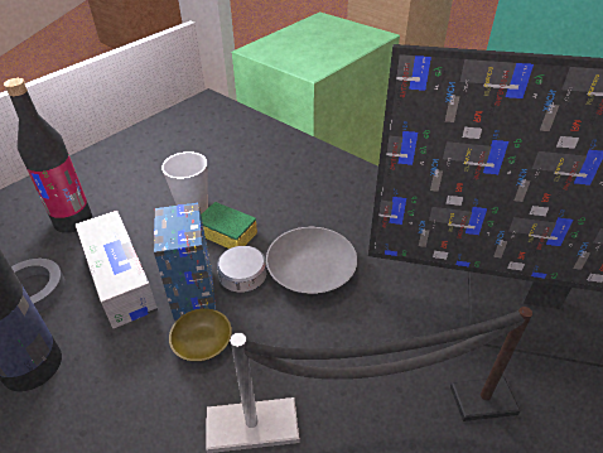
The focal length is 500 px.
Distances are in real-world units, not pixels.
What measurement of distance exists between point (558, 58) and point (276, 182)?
0.63 meters

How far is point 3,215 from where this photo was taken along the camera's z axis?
1.00 meters

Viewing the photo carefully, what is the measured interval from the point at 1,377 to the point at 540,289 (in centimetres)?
81.1

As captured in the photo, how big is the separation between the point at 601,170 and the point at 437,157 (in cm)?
19.4

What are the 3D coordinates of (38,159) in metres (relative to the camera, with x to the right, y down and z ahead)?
(-0.456, -0.116, 0.840)

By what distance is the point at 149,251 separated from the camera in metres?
0.92

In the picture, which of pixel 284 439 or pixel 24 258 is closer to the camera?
pixel 284 439

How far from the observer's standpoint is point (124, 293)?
2.488 ft

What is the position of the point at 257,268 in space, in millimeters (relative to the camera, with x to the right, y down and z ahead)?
(-75, 71, 841)

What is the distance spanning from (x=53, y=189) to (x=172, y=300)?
13.01 inches

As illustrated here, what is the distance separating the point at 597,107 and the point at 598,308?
38.2 cm

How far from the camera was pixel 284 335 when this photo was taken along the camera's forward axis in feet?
2.57

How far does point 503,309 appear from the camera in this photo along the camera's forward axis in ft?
2.65

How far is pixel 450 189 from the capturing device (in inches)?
26.95

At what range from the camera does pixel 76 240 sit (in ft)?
3.10

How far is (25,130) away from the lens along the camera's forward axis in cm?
81.8

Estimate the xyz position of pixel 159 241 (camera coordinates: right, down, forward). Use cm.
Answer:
(-20.6, 2.2, 71.1)

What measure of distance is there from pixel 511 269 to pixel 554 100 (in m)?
0.28

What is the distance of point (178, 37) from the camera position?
1.28 meters
